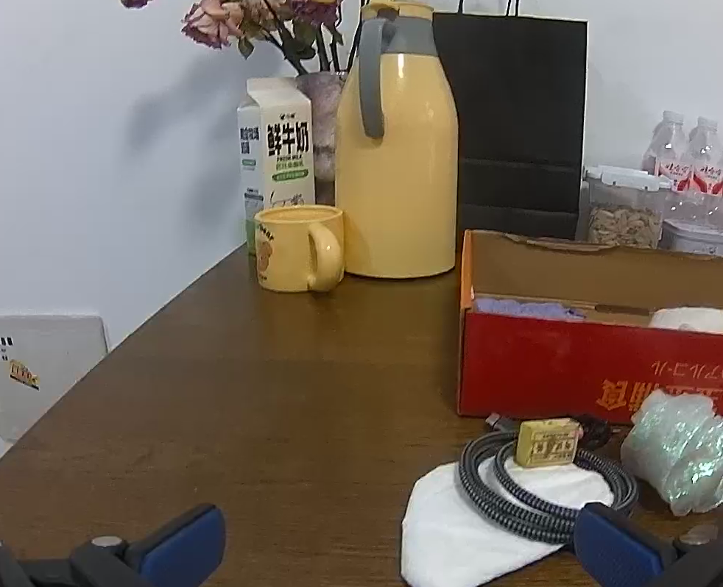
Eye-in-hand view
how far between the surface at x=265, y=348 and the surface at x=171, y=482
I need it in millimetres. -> Roughly 176 millimetres in a straight line.
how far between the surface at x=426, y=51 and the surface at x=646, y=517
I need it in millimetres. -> Roughly 506 millimetres in a straight line.
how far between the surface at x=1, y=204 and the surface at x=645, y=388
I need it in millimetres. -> Roughly 1128 millimetres in a straight line.
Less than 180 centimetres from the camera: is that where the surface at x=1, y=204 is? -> yes
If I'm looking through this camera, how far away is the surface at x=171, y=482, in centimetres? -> I'd estimate 28 centimetres.
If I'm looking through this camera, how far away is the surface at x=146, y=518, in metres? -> That's 0.25 metres.
